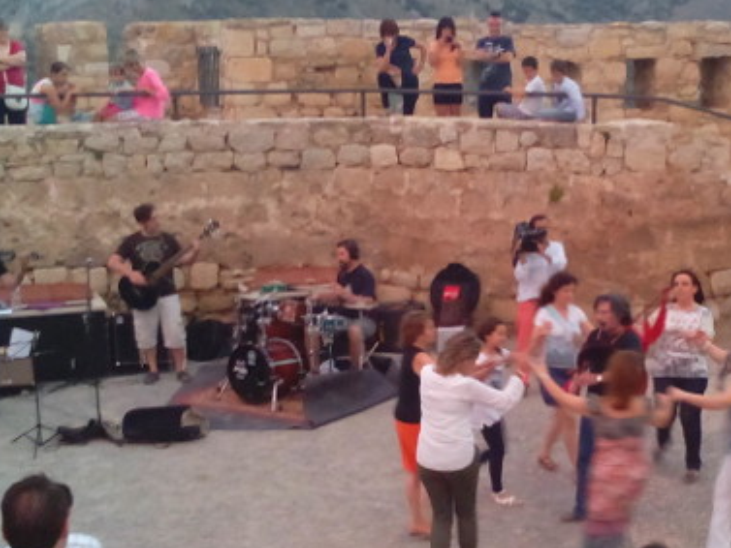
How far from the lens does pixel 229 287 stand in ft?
43.4

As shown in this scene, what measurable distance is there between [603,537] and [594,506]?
24cm

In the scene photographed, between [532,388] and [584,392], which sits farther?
[532,388]

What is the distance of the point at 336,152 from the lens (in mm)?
13128

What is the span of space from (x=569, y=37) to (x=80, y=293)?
6.91m

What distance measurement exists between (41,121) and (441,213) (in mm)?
3926

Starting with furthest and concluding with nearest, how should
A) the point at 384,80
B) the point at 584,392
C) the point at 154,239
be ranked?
the point at 384,80 > the point at 154,239 > the point at 584,392

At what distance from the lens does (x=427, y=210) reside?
13.1m

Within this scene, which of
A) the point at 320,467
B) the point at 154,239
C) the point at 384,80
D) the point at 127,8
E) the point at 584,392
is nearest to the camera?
the point at 584,392

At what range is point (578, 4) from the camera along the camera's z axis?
4988 centimetres

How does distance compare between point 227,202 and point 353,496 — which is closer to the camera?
point 353,496

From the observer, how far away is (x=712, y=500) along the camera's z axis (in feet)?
29.0

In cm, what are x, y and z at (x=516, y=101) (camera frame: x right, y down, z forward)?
(167, -190, 1512)

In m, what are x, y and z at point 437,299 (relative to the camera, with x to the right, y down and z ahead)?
(0.62, 0.22, 11.83)

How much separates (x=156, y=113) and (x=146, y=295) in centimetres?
227

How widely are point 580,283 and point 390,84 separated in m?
3.40

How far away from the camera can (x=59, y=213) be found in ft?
42.4

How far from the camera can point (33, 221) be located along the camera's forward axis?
12.9m

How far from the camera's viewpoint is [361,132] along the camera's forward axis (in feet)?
43.0

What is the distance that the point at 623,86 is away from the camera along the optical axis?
16847 mm

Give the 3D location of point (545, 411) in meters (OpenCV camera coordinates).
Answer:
(1.47, 1.12, 11.04)

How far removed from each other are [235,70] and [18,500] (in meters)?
11.7

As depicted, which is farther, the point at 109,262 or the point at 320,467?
the point at 109,262
